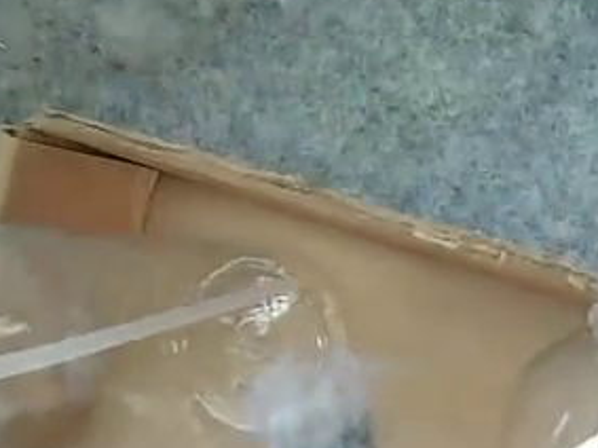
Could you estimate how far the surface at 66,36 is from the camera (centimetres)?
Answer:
about 21.9cm
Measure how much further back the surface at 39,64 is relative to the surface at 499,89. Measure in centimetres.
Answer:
about 4.4cm
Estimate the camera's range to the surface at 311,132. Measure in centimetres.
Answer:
about 19.4cm
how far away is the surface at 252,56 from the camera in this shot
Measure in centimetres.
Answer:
about 20.0cm
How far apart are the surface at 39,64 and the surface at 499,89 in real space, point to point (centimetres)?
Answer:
about 10.4cm
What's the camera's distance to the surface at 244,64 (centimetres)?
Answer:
about 20.1cm
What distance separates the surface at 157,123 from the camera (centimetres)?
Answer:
about 20.9cm
